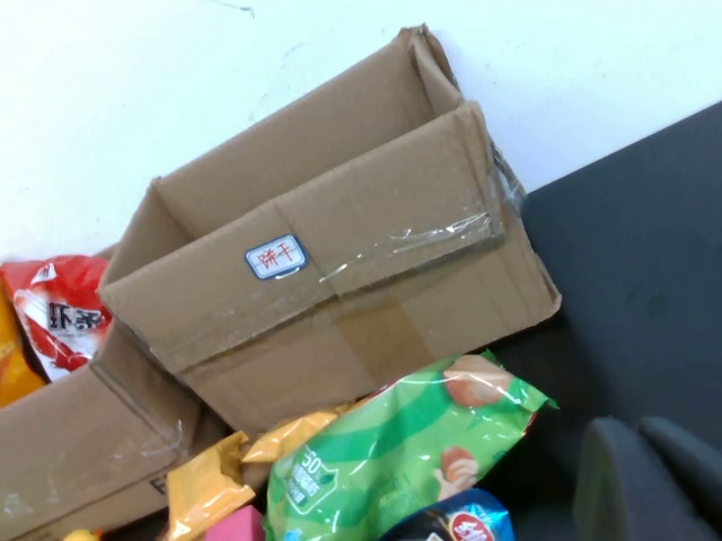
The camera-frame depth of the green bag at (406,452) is 41.2 centimetres.
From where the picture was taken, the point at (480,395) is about 39.6 centimetres away.
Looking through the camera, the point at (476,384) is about 39.6 centimetres away.
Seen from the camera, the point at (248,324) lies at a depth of 49.4 centimetres.
